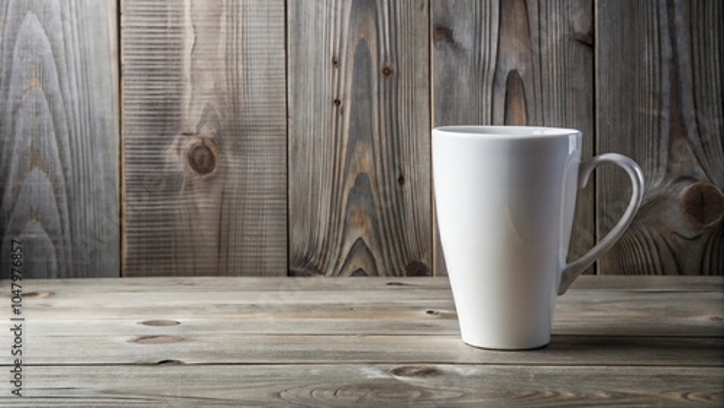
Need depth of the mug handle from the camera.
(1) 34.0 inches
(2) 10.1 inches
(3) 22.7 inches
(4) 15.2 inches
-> (1) 34.0 inches
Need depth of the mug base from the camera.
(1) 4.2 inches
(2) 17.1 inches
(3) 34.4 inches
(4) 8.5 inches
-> (3) 34.4 inches
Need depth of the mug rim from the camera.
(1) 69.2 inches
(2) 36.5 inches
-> (2) 36.5 inches
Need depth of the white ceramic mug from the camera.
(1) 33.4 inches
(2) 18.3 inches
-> (1) 33.4 inches
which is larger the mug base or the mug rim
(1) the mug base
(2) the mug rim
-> (2) the mug rim
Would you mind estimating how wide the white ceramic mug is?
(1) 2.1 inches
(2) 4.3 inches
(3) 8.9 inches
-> (2) 4.3 inches
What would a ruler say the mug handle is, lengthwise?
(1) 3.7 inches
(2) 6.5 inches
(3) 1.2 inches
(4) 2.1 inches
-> (1) 3.7 inches
